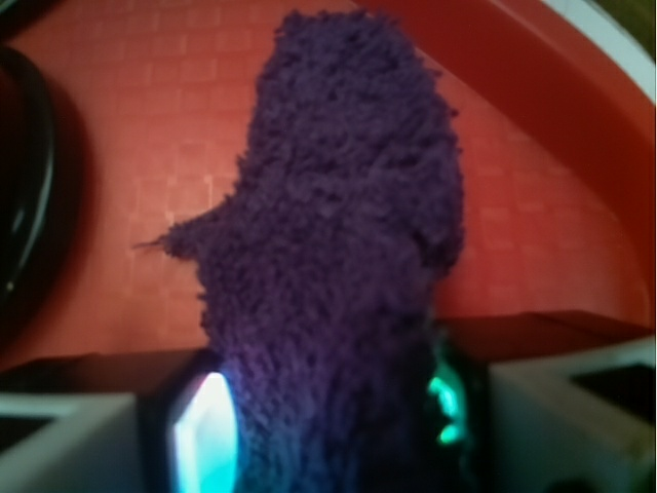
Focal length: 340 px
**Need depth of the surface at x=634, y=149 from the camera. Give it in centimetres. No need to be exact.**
6 centimetres

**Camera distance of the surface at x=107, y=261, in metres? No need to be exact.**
0.08 metres

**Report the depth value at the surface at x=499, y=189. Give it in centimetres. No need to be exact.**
7 centimetres

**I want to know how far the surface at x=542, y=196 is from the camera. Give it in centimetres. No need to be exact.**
7 centimetres

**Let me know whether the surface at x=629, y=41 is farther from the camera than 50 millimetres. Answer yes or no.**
yes

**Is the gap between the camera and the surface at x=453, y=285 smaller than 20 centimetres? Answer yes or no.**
yes

